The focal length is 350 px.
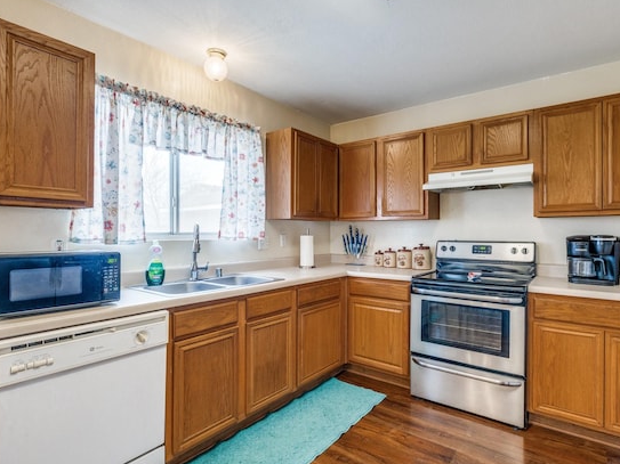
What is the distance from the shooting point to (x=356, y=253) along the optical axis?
3.68 meters

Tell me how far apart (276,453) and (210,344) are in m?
0.72

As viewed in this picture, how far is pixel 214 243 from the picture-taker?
9.12 ft

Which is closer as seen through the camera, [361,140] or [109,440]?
[109,440]

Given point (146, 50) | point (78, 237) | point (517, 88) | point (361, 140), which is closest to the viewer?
point (78, 237)

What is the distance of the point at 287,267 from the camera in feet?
11.0

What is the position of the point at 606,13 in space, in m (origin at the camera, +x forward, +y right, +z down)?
(1.86, 1.65, -1.22)

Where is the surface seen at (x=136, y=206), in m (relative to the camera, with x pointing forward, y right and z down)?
(2.22, -1.06, -0.15)

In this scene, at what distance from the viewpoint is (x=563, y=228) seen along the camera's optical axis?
2.56 metres

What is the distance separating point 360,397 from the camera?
2.63 metres

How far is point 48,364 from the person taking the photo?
141cm

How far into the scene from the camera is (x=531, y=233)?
8.87 ft

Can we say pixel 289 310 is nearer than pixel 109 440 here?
No

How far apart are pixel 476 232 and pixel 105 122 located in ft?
9.34

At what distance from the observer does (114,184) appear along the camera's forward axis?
2118 millimetres

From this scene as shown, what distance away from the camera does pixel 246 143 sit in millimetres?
2959

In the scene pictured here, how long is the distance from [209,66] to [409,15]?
1.27 metres

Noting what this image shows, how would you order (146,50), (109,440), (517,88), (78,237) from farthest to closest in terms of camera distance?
(517,88) → (146,50) → (78,237) → (109,440)

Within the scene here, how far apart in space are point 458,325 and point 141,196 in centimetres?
229

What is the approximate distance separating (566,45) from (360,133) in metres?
1.95

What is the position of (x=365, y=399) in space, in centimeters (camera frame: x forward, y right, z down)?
(260, 42, 126)

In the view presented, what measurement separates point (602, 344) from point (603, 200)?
94 centimetres

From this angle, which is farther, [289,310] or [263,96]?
[263,96]
